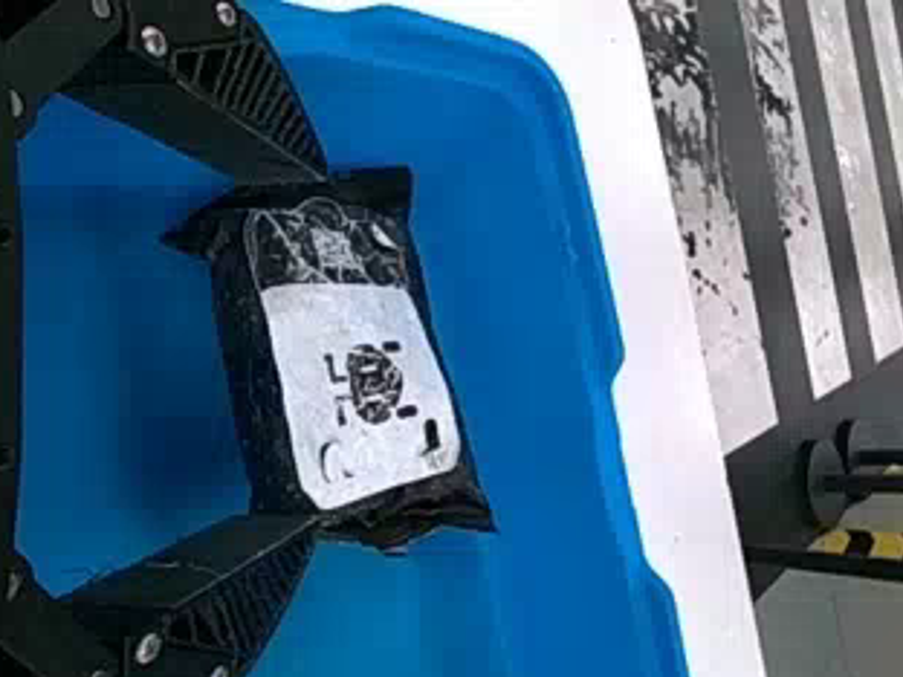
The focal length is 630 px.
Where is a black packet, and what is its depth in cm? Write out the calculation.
Location: (348, 418)
Edge pixels: (232, 392), (434, 344)
Size in pixels = √((434 - 232)² + (392 - 344)²) = 208 px
True size ≈ 6.3 cm
Depth = focal length · true size / size in pixels = 630 · 6.3 / 208 = 19.1 cm
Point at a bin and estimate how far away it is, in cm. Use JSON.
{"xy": [528, 609], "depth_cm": 25.3}
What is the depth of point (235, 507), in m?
0.206
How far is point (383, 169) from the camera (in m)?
0.229
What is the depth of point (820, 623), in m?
2.139
